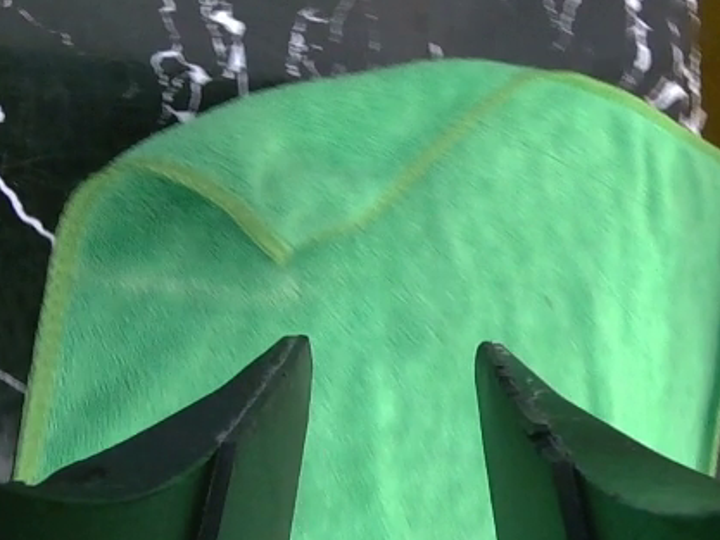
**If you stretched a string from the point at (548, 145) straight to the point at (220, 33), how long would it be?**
I'd say 12.2 centimeters.

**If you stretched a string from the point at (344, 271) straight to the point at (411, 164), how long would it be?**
I'd say 4.1 centimeters.

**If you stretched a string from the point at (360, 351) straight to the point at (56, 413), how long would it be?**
I'd say 8.7 centimeters.

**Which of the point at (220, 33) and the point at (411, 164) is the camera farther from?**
The point at (411, 164) is the farther one.

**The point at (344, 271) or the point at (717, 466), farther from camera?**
The point at (717, 466) is further.

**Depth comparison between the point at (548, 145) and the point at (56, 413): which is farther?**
Farther: the point at (548, 145)

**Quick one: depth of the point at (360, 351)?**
Its depth is about 21.2 centimeters.

